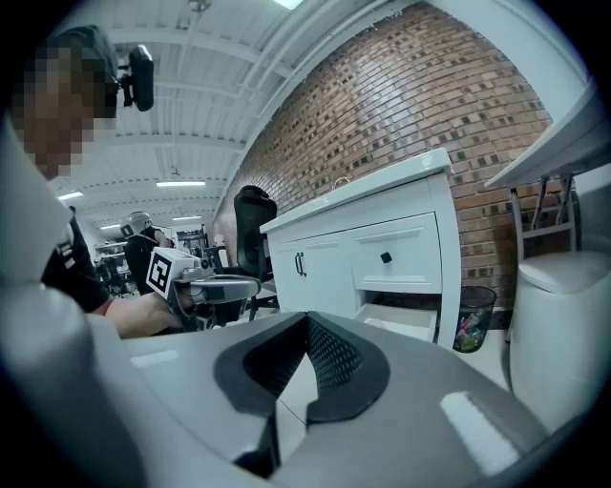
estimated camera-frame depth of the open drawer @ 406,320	40 cm
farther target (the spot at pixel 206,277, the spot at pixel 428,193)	The spot at pixel 428,193
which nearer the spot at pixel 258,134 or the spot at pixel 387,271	The spot at pixel 387,271
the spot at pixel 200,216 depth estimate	409 cm
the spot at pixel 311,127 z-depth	109 cm
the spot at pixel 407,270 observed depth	36 cm
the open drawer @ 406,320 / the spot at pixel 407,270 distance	20 cm
